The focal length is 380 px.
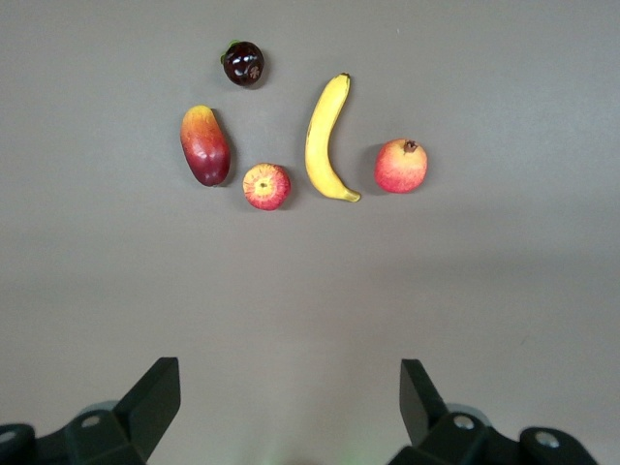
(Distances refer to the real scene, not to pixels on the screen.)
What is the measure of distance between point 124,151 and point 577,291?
783 millimetres

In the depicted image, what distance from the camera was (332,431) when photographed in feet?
2.26

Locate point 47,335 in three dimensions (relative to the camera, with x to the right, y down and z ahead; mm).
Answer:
(-491, 184, 689)

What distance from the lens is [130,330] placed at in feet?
2.23

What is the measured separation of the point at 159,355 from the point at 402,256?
18.54 inches

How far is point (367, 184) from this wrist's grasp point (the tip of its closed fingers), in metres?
0.47

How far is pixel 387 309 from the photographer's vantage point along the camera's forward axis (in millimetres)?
639

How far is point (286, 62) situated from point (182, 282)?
15.87 inches

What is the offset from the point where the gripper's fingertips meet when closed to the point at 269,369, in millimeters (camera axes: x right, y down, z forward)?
(-68, 177, 510)

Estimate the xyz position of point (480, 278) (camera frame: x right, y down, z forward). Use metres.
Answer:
(0.276, 0.069, 0.619)

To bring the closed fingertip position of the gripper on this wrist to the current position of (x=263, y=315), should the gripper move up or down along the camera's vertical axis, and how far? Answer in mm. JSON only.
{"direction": "down", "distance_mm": 75}

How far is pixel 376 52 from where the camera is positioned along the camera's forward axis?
1.863ft

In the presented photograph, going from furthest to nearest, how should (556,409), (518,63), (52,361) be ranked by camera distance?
(52,361) > (556,409) > (518,63)

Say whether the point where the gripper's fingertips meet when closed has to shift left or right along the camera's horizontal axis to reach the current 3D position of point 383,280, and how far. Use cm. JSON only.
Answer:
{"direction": "right", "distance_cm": 12.8}

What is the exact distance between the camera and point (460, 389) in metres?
0.66

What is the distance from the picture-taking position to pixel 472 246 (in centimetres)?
61.0

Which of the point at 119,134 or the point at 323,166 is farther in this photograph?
the point at 119,134

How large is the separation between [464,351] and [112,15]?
2.601 feet

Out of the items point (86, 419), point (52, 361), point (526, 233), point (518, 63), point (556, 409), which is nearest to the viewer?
point (86, 419)

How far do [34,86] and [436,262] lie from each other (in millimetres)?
719

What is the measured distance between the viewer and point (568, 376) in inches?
25.19

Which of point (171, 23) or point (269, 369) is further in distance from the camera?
point (269, 369)

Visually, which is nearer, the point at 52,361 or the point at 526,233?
the point at 526,233

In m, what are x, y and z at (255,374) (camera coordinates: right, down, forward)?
(-0.105, 0.249, 0.677)

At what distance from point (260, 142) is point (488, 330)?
0.49 meters

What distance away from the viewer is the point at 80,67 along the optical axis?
59.9cm

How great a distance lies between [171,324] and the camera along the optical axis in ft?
2.20
